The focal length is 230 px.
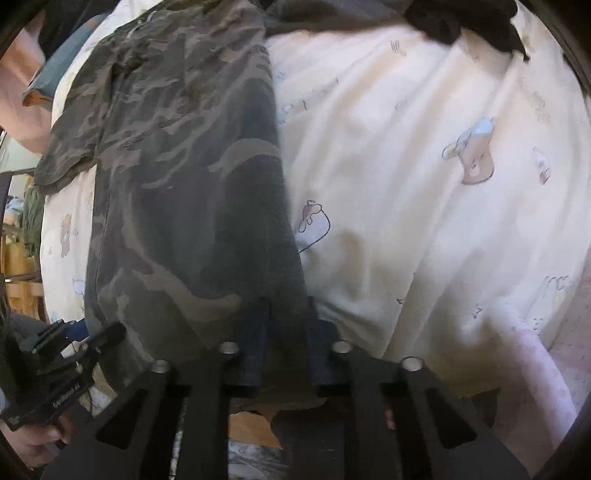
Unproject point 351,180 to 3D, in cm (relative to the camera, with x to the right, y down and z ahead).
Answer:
(2.8, -3.0, 11.2)

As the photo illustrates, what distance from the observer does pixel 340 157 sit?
0.114m

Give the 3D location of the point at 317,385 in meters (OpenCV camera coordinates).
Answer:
(0.007, 0.045, 0.061)

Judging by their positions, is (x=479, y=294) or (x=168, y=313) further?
(x=168, y=313)

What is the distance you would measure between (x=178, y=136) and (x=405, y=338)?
217 millimetres

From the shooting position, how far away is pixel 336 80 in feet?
0.421

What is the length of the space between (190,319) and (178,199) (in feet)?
0.258

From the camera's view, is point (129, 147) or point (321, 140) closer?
point (321, 140)

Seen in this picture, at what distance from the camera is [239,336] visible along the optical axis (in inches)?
3.17

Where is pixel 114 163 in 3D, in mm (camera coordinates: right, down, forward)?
(-201, -89, 187)

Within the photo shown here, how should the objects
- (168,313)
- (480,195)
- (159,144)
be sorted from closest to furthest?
(480,195) → (168,313) → (159,144)

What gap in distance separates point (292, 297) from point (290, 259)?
0.018m

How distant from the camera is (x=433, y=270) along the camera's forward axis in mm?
99

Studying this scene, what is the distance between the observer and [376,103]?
0.112 meters

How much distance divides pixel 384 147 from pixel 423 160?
0.071ft

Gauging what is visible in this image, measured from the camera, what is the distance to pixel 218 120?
0.141m

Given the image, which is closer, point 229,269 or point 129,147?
point 229,269

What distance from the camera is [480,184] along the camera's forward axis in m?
0.090

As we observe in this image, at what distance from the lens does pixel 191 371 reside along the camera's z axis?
60 millimetres

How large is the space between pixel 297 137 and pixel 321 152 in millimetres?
19

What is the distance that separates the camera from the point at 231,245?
0.387 ft

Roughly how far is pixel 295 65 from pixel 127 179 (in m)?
0.182

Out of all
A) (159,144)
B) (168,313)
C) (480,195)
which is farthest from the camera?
(159,144)
